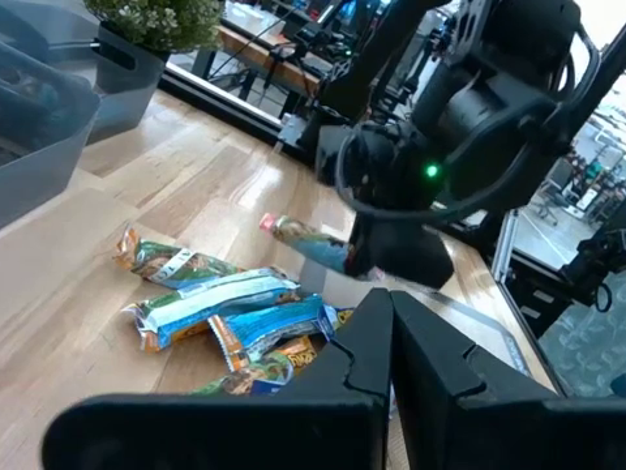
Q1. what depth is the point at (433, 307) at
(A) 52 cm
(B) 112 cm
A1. (A)

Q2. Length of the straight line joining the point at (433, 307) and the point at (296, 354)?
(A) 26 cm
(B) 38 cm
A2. (A)

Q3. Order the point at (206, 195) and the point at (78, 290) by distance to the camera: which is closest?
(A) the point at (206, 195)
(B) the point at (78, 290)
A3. (B)

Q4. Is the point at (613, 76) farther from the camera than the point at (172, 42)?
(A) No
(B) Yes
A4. (B)

